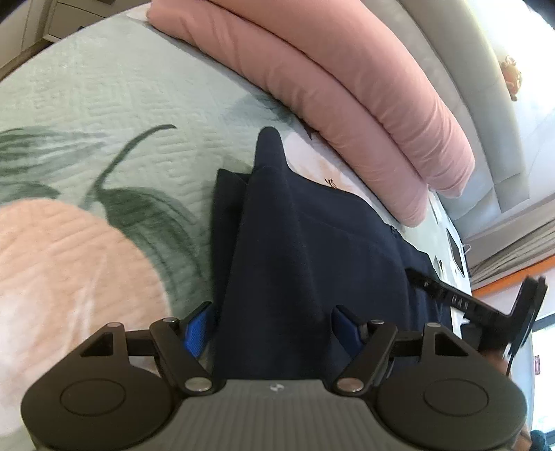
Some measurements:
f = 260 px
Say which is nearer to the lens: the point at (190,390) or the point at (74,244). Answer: the point at (190,390)
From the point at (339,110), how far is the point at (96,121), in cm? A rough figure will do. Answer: about 30 centimeters
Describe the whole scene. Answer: A dark navy or black piece of fabric lies folded on a bed covered in pale bedding with a large leaf and flower print. Pink and cream rolled or padded shapes sit behind it. Black gripper parts are visible along the bottom and at the right side.
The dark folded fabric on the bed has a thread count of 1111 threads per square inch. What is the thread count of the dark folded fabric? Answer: The dark folded fabric has a thread count of 1111 threads per square inch.
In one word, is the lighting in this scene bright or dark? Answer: Bright
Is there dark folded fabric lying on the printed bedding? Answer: Yes, there is.
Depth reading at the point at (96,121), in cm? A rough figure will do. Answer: about 14 centimeters
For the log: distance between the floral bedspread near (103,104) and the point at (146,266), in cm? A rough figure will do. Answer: about 13 centimeters
